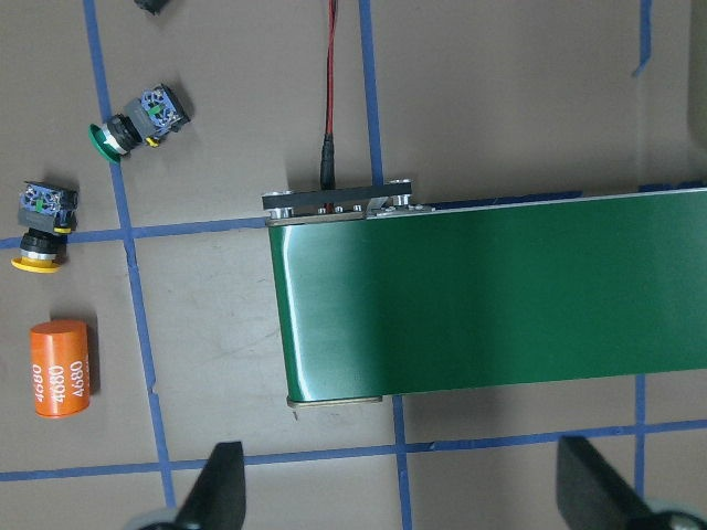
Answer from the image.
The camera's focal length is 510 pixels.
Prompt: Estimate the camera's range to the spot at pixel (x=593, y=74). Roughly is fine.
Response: Approximately 45 cm

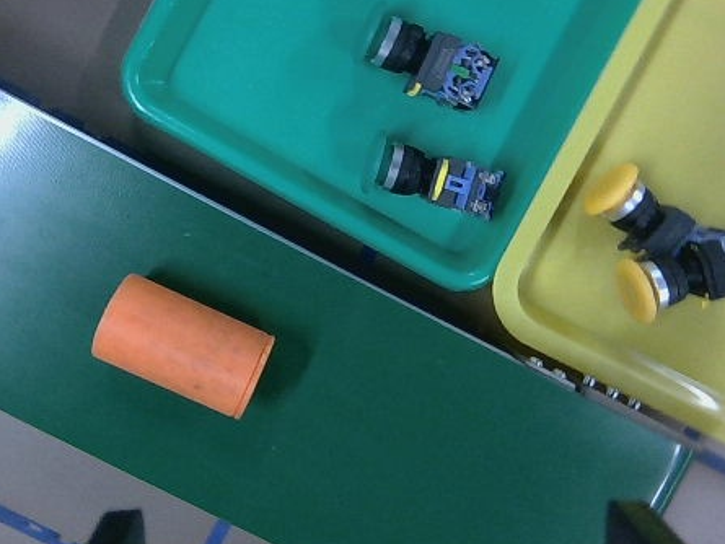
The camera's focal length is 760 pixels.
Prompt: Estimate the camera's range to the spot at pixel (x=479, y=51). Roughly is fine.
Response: Approximately 43 cm

